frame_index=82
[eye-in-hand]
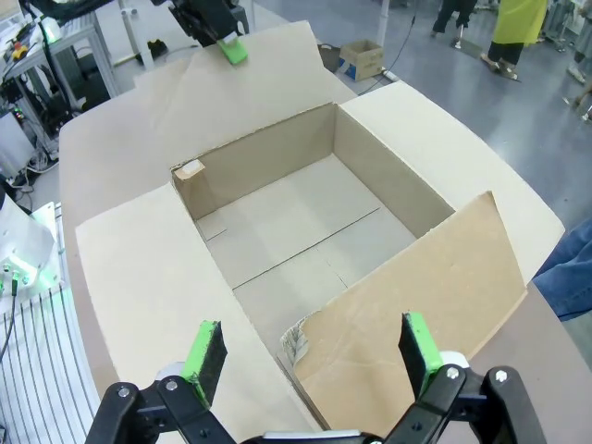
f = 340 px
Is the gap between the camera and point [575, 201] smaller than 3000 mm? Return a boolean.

true

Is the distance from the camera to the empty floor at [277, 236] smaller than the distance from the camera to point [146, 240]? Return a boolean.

false

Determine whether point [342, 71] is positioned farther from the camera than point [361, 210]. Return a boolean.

true

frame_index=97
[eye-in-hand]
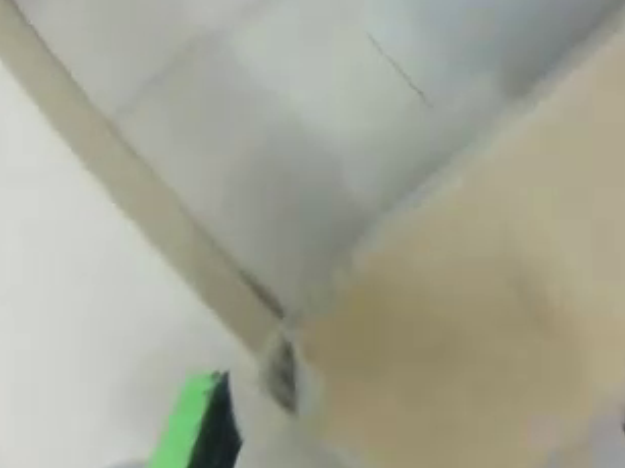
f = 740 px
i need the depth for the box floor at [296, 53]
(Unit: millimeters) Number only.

351

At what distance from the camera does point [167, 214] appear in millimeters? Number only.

323

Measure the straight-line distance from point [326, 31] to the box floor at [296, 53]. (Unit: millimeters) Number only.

19

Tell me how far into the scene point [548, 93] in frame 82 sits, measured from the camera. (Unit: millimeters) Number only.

2210

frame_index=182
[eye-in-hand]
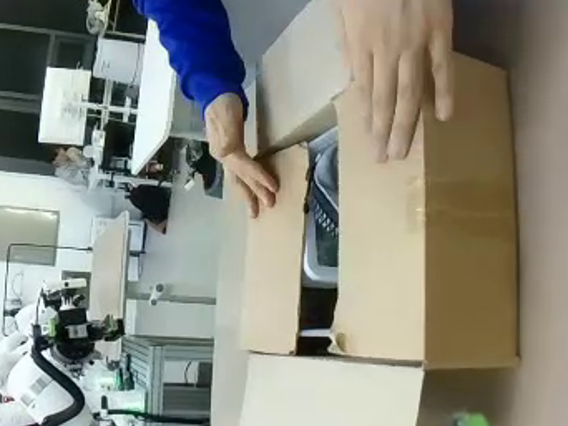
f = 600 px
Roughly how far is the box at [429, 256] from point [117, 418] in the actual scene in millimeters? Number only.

2200

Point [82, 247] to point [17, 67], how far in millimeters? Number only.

1924

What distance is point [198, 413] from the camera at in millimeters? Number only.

2245

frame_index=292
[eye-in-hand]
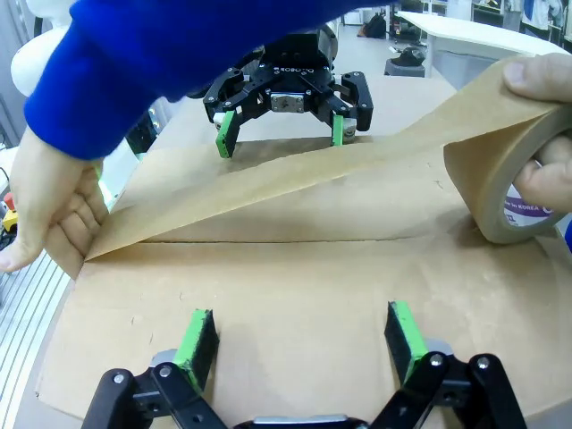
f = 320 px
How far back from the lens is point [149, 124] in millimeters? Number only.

1826

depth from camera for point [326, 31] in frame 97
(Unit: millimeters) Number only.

350

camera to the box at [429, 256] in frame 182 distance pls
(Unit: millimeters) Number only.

416

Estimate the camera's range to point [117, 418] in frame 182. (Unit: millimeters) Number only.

2303

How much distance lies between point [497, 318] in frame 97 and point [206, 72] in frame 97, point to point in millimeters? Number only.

200

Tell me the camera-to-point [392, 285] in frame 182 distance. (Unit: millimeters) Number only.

427

